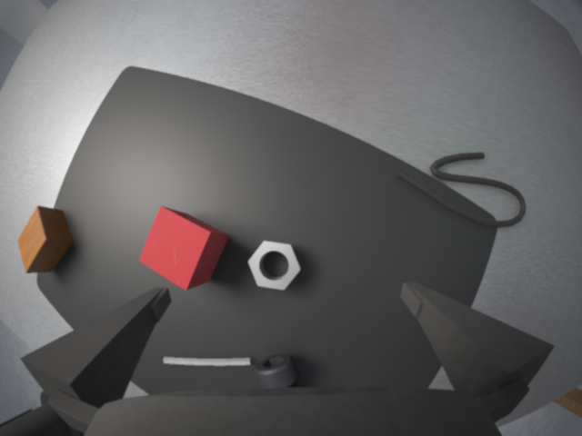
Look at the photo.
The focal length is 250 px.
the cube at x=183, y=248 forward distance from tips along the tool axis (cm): 5.5
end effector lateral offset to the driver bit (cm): 6.4 to the left
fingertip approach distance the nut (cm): 7.2
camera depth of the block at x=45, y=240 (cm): 16.0
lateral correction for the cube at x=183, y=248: left
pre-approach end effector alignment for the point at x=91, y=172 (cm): 20.8 to the left / 4.8 up
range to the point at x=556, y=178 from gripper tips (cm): 35.1
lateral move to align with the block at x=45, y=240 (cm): 23.4 to the left
